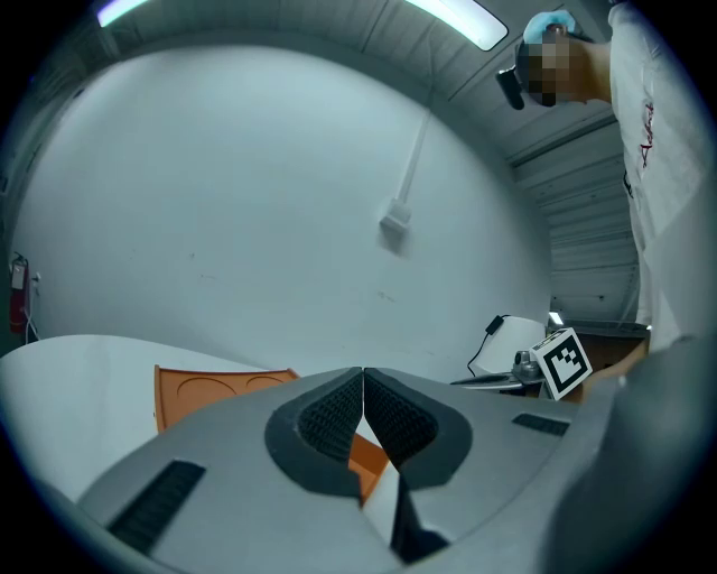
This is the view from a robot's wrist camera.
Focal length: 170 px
**Question:** Is the surface at (x=455, y=244) less than 44in from the camera? Answer yes or no.
**Answer:** yes

**Question:** Give the 3D distance separating the surface at (x=455, y=148) and the surface at (x=258, y=320). Reply in plain English.
**Answer:** That's roughly 49.4in.

**Question:** The surface at (x=480, y=164) from the surface at (x=455, y=244), distance? Reply in plain English.
**Answer:** The distance is about 28.8in.

**Question:** I'm trying to figure out if the surface at (x=361, y=437) or the surface at (x=480, y=164) is closer to the camera. Which? Reply in plain English.
**Answer:** The surface at (x=361, y=437), it seems.

**Question:** Which is at less depth: the surface at (x=455, y=148) or the surface at (x=258, y=320)? Reply in plain English.
**Answer:** I'd say the surface at (x=258, y=320).

**Question:** Report the depth value at the surface at (x=273, y=138). Reply in plain English.
**Answer:** Around 17.0in.

